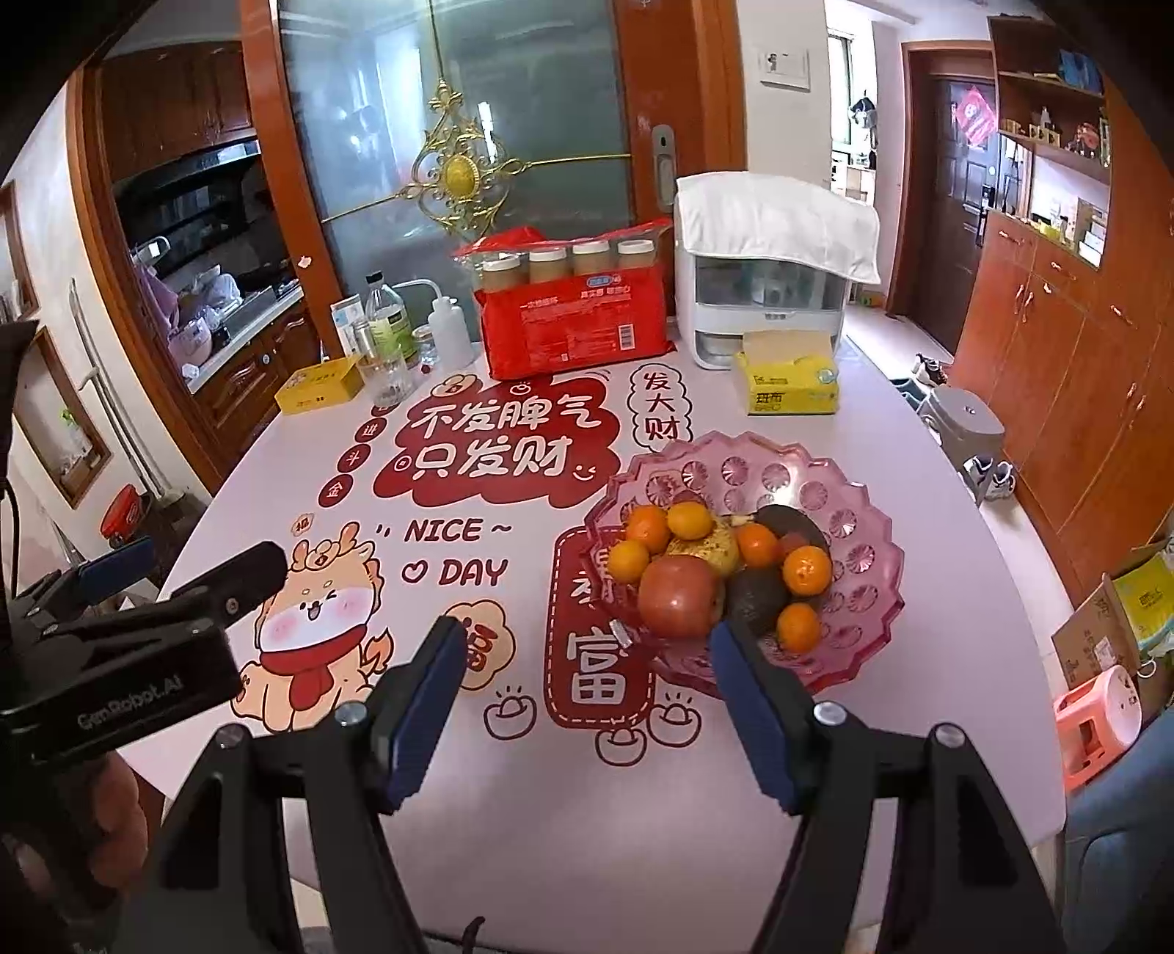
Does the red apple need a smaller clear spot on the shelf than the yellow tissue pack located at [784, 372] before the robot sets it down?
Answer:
yes
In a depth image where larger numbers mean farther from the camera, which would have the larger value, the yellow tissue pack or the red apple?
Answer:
the yellow tissue pack
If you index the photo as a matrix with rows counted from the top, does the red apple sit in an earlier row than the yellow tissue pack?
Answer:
no
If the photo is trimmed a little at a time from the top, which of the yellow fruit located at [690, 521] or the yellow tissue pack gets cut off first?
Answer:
the yellow tissue pack
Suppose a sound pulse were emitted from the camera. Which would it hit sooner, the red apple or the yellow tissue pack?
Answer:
the red apple
